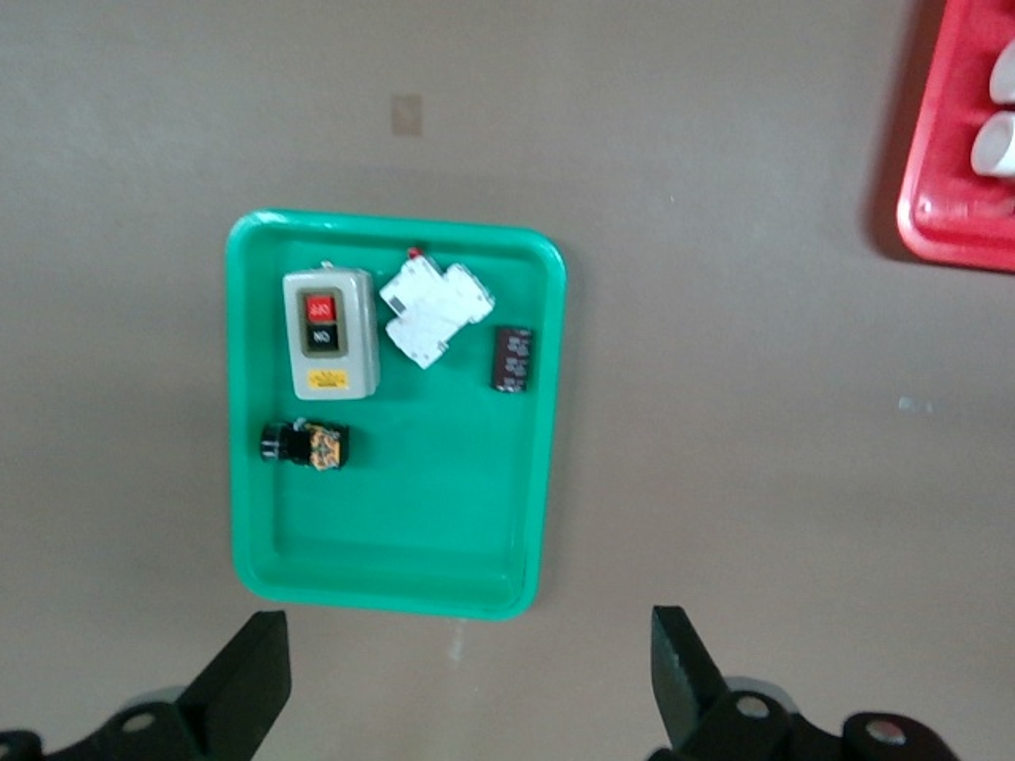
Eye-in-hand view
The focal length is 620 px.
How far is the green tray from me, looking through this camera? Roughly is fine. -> 55 centimeters.
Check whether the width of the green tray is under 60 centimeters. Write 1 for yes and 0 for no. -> 1
